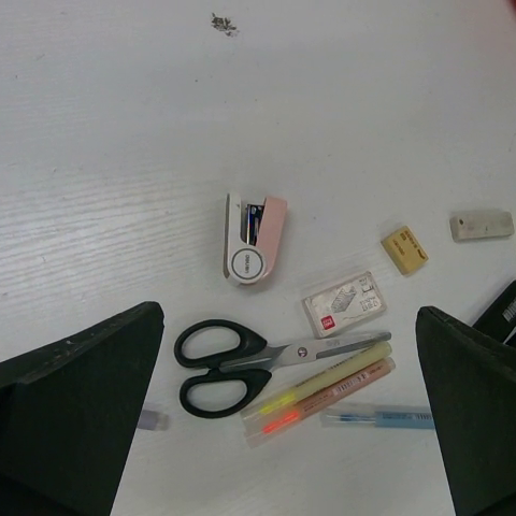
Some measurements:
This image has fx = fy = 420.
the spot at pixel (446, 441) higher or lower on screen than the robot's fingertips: lower
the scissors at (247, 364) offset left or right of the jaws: left by 0.03 m
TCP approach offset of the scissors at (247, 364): 0.05 m
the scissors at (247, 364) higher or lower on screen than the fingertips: lower
